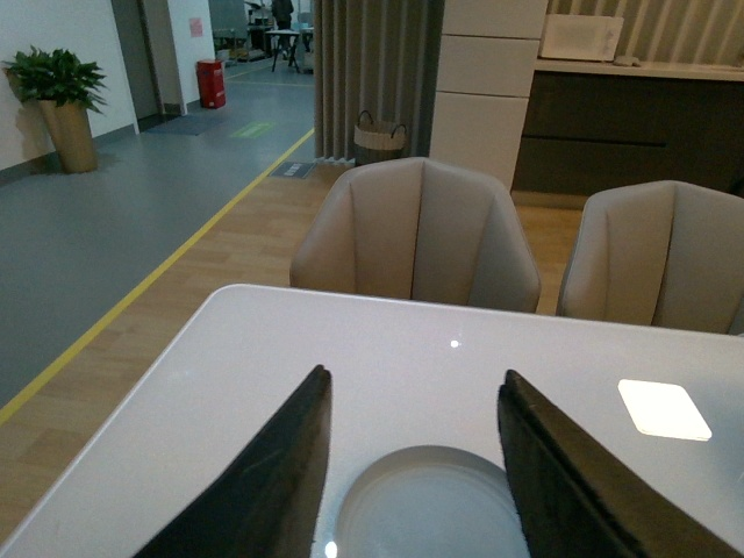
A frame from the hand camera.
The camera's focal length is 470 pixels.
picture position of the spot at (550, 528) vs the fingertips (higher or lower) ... lower
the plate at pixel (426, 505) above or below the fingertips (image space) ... below
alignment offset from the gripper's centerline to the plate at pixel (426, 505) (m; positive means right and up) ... 0.045, -0.342
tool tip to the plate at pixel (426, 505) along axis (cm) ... 20.6
